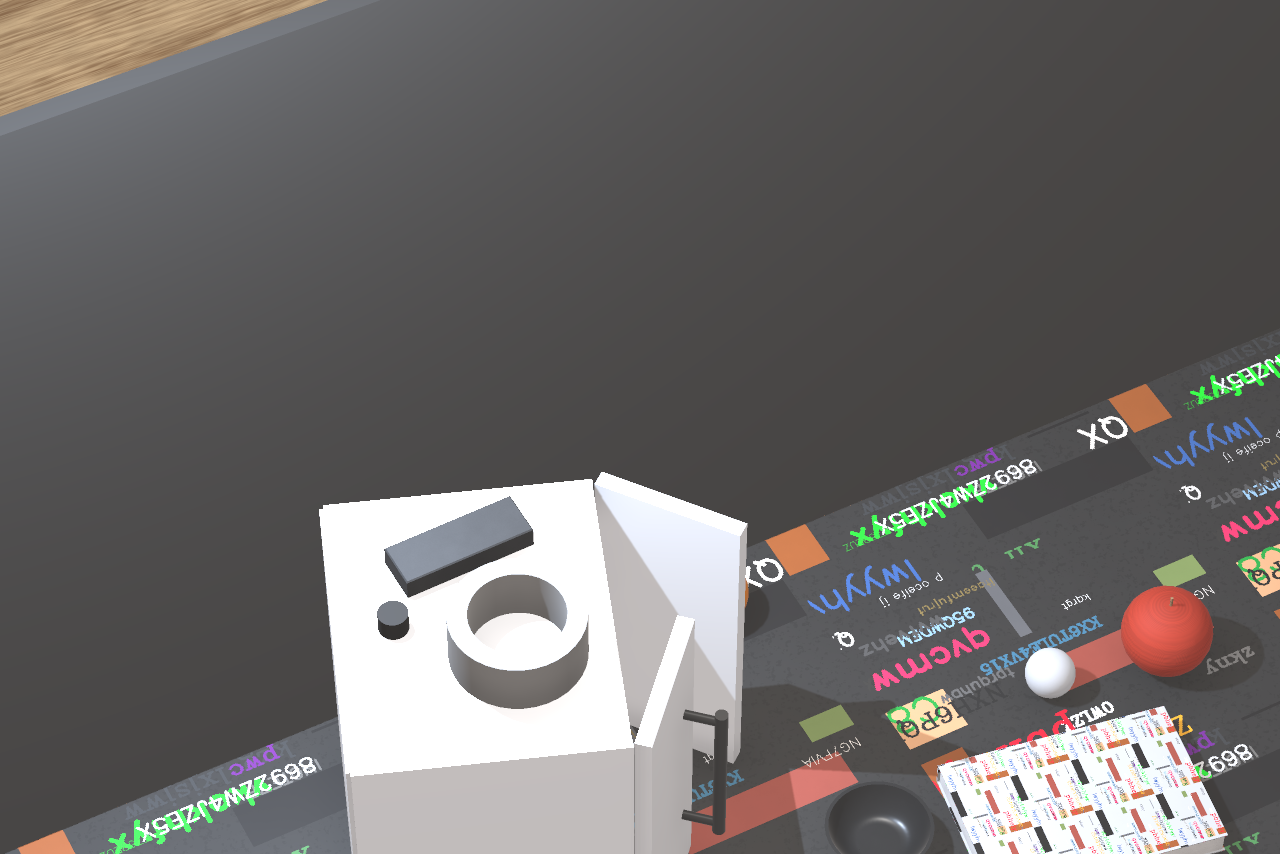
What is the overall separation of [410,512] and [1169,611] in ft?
2.213

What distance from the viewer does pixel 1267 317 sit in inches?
175.89

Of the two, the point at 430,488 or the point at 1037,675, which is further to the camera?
the point at 430,488

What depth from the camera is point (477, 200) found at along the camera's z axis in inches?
146.37

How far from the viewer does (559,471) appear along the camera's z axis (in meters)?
4.057

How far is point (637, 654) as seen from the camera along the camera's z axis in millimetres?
3491

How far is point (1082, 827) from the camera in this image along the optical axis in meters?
3.480

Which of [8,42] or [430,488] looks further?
[8,42]

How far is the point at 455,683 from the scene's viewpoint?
3.219 m

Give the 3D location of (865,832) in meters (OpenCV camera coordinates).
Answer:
(0.186, 0.335, 3.499)

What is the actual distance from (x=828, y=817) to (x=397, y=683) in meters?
0.447

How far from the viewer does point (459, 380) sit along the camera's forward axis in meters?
3.884

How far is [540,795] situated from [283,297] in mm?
657

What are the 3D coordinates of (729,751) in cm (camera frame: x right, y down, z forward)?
(7.5, 27.1, 353.5)

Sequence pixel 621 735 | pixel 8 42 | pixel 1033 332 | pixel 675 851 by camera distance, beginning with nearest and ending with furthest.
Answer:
1. pixel 621 735
2. pixel 675 851
3. pixel 1033 332
4. pixel 8 42

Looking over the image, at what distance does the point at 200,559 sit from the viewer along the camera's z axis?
3.887m

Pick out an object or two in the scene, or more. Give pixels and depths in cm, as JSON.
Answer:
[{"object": "book", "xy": [1085, 793], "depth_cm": 350.2}, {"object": "cap", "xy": [393, 620], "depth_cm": 323.4}]

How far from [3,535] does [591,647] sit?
71.9 cm
